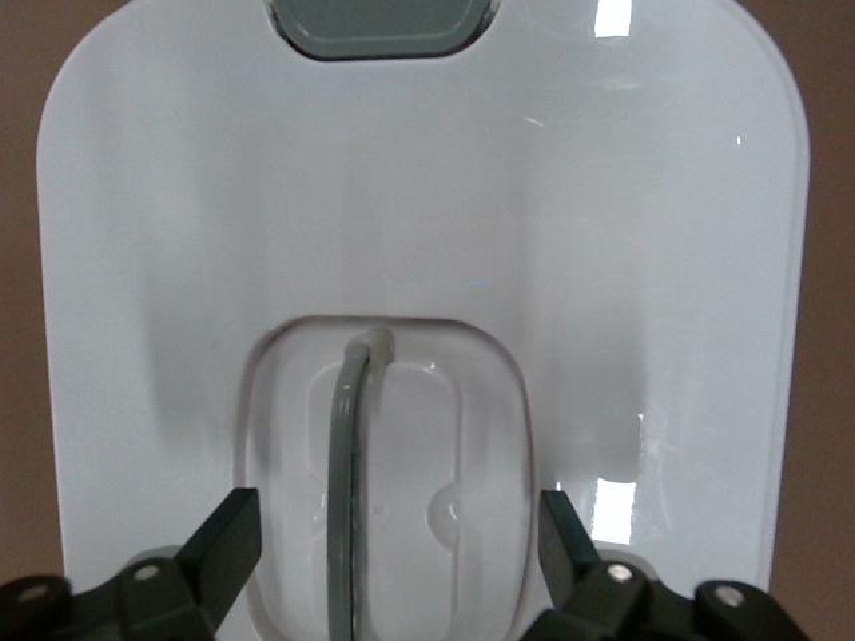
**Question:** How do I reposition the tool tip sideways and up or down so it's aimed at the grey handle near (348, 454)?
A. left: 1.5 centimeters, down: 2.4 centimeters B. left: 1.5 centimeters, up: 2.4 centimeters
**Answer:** B

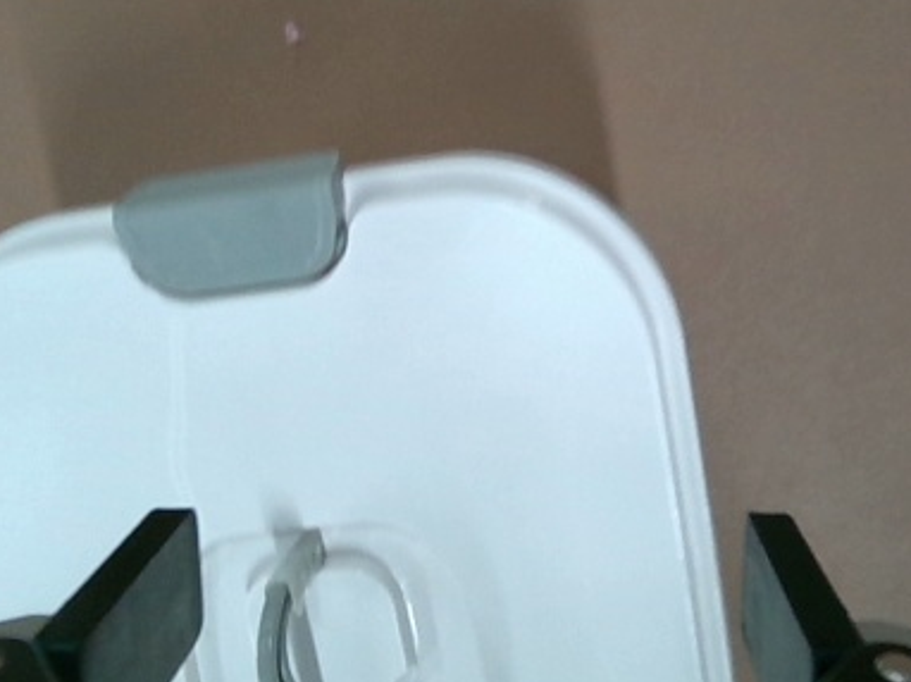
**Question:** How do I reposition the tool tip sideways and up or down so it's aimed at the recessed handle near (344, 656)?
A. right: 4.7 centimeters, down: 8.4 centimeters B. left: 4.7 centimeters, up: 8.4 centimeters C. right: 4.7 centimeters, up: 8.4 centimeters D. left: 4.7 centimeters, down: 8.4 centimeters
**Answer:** D

